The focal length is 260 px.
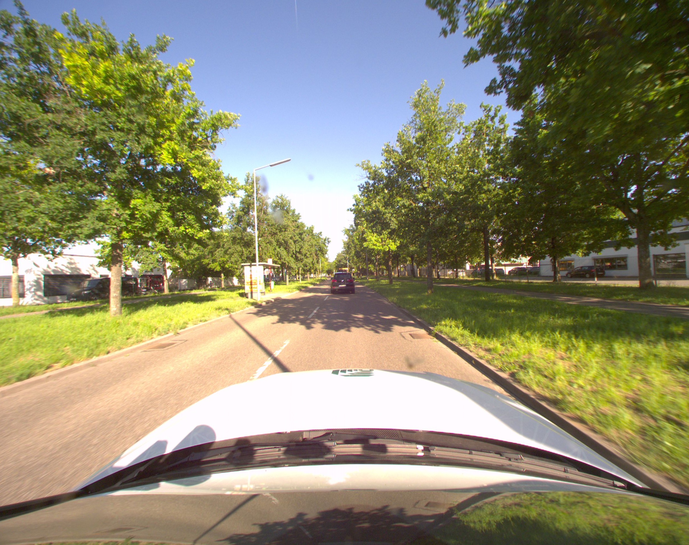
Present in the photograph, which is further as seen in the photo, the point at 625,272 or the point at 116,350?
the point at 625,272

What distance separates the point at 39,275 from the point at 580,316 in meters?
36.6

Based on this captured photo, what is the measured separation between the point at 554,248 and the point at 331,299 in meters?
18.4

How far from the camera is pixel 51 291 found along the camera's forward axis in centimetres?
2341

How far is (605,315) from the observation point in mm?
6567

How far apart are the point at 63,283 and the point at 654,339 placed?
3806 cm

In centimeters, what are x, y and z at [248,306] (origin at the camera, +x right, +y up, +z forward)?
(-512, -179, 1306)

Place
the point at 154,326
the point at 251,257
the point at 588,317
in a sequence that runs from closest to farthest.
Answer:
the point at 588,317 → the point at 154,326 → the point at 251,257

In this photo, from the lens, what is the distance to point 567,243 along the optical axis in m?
18.6

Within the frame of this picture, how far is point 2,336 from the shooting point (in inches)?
267

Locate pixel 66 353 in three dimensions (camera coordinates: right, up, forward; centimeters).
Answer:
(-547, -157, 498)

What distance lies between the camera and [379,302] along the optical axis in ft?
44.9

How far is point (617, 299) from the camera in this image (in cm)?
958

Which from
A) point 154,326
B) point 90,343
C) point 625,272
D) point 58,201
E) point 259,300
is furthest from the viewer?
point 625,272

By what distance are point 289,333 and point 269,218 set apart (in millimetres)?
18328

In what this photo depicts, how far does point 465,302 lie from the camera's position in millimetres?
10939

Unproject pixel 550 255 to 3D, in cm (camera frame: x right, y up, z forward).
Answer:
(1555, 117, 1994)

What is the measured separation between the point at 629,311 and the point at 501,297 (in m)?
4.52

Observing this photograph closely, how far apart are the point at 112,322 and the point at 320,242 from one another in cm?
4777

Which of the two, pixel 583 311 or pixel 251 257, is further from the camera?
pixel 251 257

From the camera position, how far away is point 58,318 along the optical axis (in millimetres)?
10260

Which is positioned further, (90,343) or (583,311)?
(583,311)

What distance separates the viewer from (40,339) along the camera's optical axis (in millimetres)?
6377
